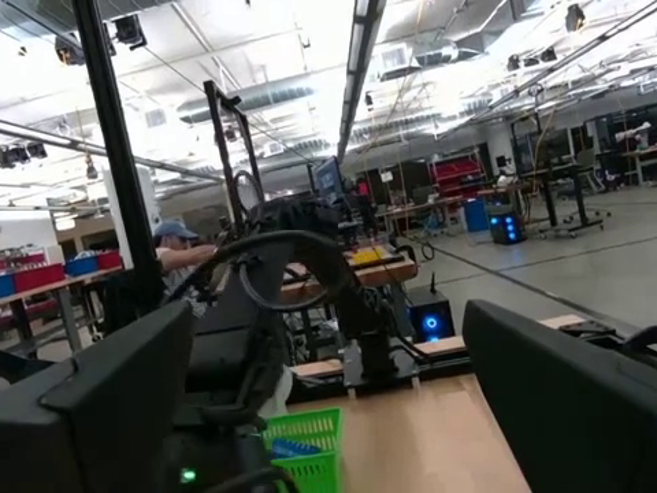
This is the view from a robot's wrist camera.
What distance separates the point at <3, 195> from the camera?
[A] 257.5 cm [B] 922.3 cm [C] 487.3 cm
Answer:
C
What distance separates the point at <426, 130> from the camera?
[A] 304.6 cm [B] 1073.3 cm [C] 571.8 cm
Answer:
C
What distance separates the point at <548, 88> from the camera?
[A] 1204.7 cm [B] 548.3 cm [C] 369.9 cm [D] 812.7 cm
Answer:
B
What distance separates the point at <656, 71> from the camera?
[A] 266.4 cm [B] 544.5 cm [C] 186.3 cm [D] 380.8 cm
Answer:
B
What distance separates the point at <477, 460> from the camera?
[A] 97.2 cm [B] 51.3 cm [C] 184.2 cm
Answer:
B
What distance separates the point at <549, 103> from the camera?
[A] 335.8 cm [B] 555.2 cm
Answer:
B
